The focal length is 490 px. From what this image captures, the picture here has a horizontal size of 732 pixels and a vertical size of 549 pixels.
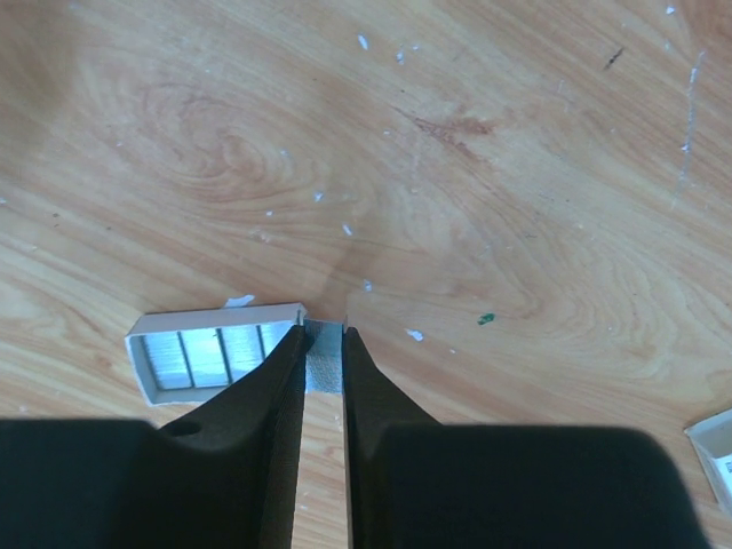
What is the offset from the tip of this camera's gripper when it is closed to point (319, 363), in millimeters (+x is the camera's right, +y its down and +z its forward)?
(-3, 11, 14)

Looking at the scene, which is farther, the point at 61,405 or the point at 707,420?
the point at 707,420

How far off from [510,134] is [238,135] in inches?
3.15

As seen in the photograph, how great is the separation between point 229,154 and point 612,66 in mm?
112

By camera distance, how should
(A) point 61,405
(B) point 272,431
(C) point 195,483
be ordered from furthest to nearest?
(A) point 61,405
(B) point 272,431
(C) point 195,483

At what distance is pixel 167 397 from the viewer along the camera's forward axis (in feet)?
0.560

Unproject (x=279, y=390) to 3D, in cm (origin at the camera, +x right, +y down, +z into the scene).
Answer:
(-1.6, 2.2, 9.3)

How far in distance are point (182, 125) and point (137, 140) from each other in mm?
14

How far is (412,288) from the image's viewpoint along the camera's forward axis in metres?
0.168

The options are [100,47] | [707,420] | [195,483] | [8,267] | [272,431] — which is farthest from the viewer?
[707,420]

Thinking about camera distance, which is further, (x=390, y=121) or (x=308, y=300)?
(x=308, y=300)

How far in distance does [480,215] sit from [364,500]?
0.393ft

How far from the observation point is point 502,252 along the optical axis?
164 millimetres

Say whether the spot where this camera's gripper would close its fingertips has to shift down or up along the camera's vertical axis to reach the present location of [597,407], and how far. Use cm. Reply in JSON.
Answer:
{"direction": "down", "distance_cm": 3.4}

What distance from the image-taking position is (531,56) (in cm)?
13.7

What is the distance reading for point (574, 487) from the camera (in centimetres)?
3.2

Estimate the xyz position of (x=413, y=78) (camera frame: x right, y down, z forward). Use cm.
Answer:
(1.3, -5.5, 13.8)

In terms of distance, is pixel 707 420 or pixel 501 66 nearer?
pixel 501 66

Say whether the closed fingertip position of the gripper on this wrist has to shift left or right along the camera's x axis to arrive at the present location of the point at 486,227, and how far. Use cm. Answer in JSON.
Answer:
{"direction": "right", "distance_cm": 5.1}

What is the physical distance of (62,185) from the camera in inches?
5.68

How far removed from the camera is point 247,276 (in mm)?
162

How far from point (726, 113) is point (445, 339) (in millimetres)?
109

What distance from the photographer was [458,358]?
182mm

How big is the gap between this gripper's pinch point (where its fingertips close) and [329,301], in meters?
0.021

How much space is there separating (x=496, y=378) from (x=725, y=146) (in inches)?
4.09

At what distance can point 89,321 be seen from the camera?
166 mm

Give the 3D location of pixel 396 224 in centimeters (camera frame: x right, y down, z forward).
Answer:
(0.9, -1.6, 15.7)
